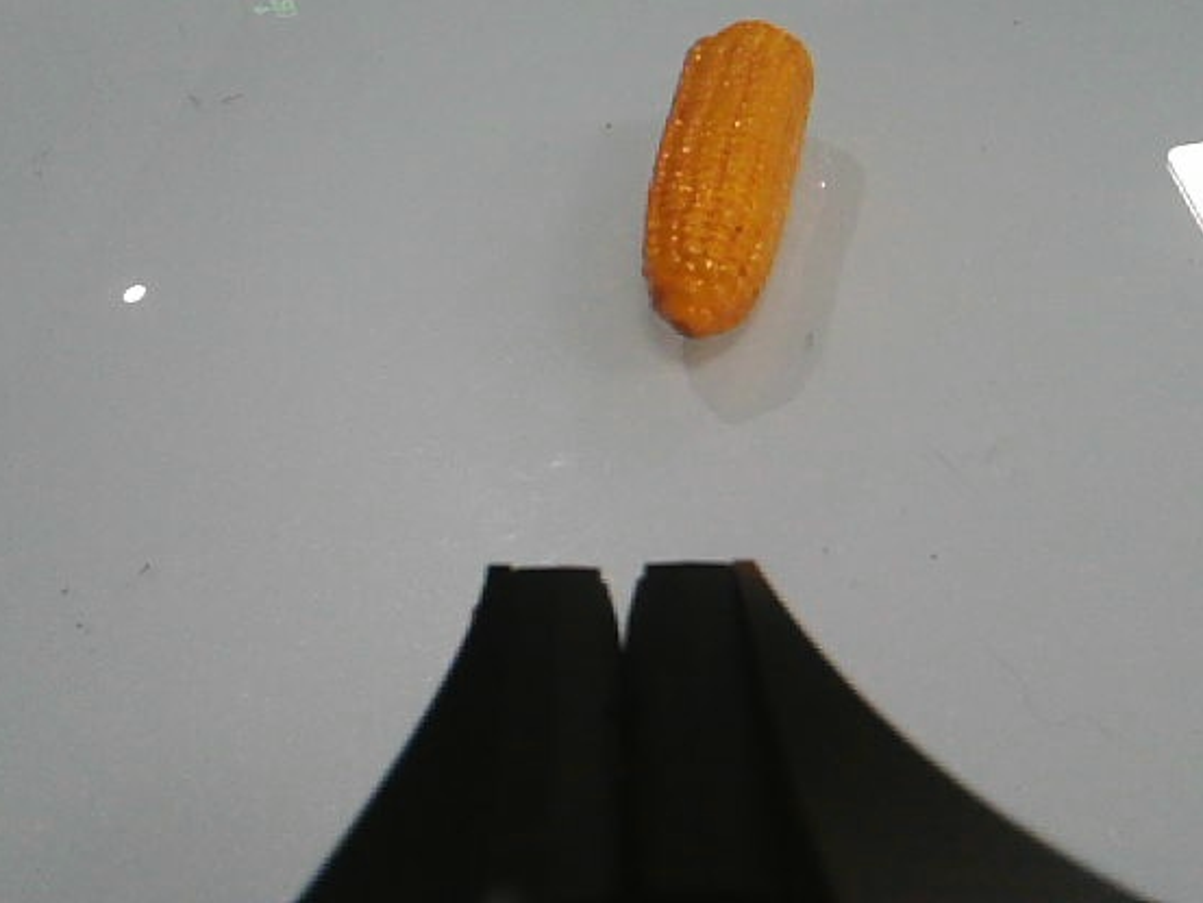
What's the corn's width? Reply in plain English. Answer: The real width of the corn is roughly 4.3cm.
